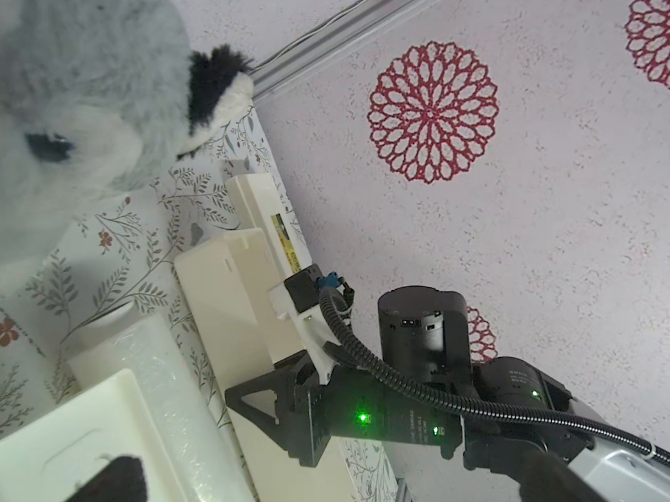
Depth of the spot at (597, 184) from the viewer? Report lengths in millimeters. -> Looks like 602 mm.
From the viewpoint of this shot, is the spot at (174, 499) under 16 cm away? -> Nope
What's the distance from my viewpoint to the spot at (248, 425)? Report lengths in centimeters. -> Close to 40.9 cm.
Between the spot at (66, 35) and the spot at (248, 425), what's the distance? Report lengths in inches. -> Approximately 14.3 in.
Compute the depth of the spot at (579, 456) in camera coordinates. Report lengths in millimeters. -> About 286 mm.
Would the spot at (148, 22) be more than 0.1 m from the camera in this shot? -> Yep
